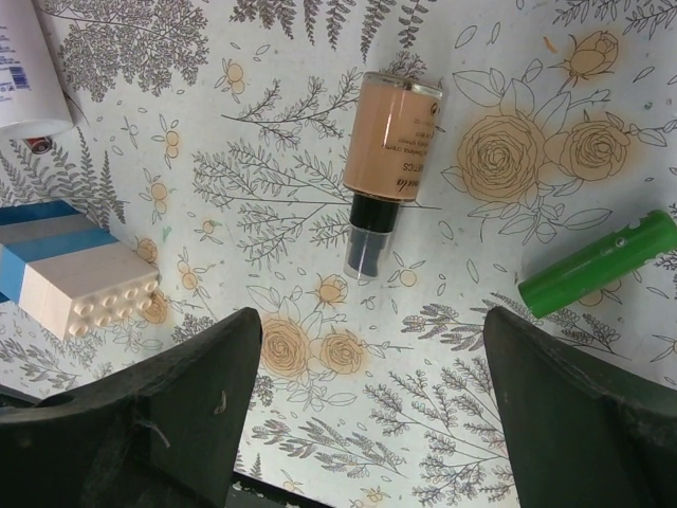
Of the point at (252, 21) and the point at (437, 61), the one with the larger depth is the point at (252, 21).
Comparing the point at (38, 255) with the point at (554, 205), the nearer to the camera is the point at (554, 205).
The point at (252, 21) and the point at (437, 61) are 106 millimetres apart.
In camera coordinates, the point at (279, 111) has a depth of 256 millimetres.
